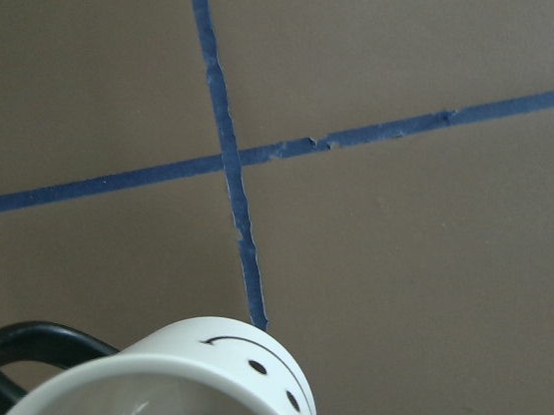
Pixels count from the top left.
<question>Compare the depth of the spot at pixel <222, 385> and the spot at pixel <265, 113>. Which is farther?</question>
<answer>The spot at pixel <265, 113>.</answer>
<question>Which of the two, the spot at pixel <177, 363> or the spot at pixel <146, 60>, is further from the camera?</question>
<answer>The spot at pixel <146, 60>.</answer>
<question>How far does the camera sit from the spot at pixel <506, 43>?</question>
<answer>Roughly 270 mm.</answer>
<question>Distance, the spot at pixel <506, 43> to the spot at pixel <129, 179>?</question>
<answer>Roughly 234 mm.</answer>
